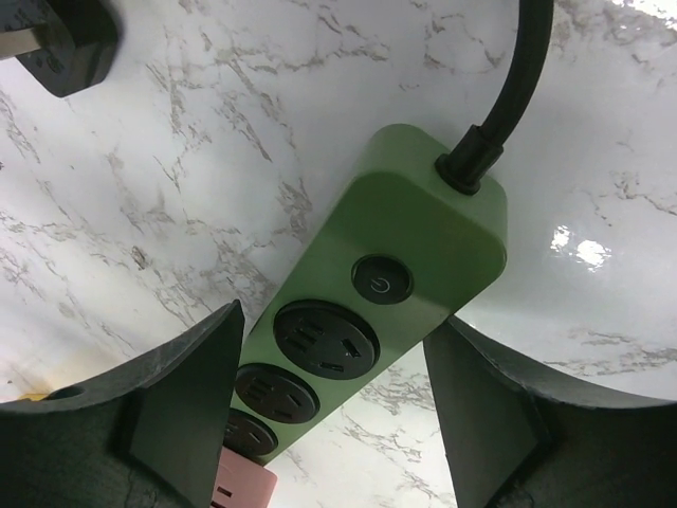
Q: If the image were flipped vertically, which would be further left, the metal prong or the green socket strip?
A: the metal prong
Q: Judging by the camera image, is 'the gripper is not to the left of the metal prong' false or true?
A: true
